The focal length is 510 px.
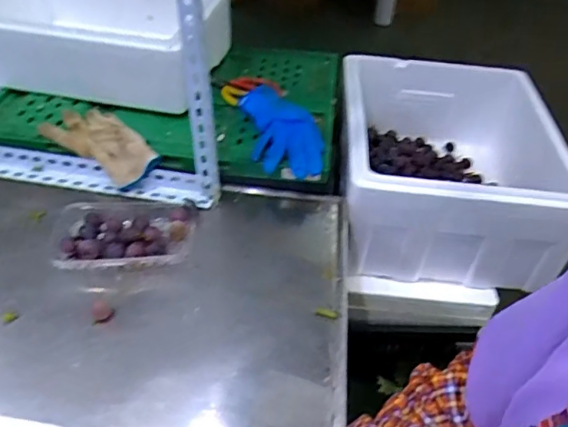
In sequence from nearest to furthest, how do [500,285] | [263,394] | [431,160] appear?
1. [263,394]
2. [500,285]
3. [431,160]

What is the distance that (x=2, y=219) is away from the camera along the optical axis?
71.7 centimetres

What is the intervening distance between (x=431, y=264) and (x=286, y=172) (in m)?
0.288

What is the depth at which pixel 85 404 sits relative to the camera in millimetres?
545

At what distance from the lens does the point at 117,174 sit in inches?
30.01

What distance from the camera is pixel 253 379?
0.562m

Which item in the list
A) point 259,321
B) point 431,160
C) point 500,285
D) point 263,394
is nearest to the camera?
point 263,394

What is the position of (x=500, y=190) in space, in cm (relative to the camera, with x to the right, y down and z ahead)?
(30.7, -3.2, 72.6)

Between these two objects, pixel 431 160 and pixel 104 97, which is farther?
pixel 431 160

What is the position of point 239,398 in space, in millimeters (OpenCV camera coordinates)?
(-47, 197, 546)

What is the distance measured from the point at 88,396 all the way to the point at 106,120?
0.438 metres

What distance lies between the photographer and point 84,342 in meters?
0.590

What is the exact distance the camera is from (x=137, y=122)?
829 millimetres

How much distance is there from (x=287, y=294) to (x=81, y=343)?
24.9cm

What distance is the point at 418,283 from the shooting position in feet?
2.796

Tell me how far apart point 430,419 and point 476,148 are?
0.788 meters

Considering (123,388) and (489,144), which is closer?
(123,388)

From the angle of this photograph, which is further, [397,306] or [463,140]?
[463,140]

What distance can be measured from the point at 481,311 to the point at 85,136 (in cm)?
68.6

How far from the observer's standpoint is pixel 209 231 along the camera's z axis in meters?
0.711

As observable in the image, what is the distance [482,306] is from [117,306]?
0.573 m

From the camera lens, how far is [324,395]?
0.547m

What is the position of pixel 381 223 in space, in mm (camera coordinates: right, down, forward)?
(147, 14, 774)
